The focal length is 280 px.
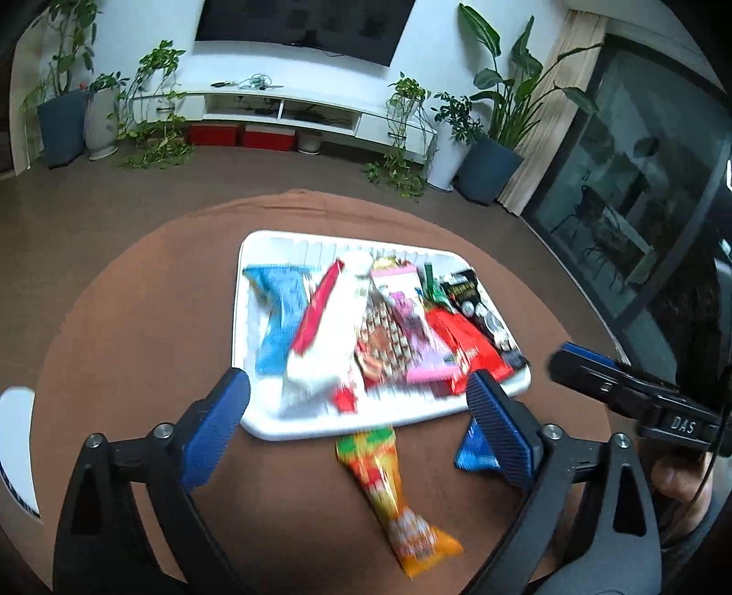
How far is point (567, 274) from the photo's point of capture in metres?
1.910

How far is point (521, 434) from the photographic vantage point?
6.8cm

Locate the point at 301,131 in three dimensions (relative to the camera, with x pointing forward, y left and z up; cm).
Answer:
(166.0, 38.2, 108.8)

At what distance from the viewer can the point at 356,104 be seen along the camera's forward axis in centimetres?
156.2

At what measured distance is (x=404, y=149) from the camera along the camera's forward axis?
5.593 feet

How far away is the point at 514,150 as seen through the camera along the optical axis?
1.872 meters

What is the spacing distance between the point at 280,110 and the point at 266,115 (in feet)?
0.439

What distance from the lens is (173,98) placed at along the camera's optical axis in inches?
42.69

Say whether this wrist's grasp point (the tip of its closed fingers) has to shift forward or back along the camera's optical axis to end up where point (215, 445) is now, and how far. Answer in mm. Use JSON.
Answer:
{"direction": "back", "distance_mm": 55}

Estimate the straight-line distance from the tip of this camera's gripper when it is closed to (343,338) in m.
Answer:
0.080

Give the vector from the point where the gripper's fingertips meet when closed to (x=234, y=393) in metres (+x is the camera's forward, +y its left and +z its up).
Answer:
(-0.033, 0.047, -0.004)

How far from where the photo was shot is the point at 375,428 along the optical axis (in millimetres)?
184

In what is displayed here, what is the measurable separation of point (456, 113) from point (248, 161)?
4.753ft

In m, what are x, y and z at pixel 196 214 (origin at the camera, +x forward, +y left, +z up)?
(0.319, 0.212, 0.103)

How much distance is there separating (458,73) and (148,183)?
7.200 feet

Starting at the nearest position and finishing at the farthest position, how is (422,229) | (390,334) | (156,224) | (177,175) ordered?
(390,334) < (422,229) < (156,224) < (177,175)

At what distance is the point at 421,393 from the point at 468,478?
0.298ft

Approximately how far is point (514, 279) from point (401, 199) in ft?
4.395

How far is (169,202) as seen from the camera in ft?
3.479

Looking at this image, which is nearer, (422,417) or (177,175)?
(422,417)

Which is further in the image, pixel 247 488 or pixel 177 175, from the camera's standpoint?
pixel 177 175

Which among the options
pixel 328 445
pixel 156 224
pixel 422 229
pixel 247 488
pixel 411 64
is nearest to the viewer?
pixel 247 488

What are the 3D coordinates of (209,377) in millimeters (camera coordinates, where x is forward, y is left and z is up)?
(194, 117, -66)

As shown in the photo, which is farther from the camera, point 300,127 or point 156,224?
point 300,127

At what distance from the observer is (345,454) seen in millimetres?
178

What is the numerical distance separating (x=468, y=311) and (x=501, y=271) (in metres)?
0.212

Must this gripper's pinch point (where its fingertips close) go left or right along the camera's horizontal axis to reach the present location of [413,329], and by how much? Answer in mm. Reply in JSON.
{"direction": "right", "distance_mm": 46}
